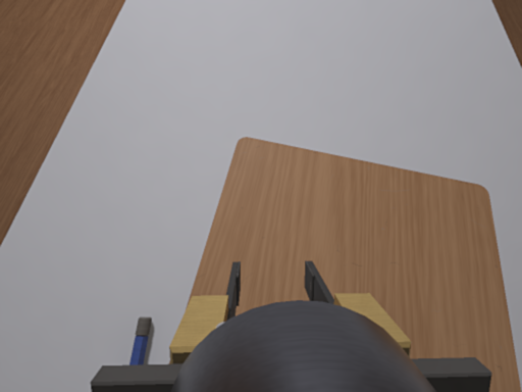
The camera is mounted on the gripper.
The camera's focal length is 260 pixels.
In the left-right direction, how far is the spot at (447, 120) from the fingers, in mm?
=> 199 to the right
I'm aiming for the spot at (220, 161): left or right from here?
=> left
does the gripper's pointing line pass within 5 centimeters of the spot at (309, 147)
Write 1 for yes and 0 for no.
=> 0
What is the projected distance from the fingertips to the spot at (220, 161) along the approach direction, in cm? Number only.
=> 11.7
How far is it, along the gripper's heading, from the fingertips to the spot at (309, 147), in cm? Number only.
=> 12.8
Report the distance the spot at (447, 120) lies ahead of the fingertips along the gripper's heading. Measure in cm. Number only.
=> 14.9
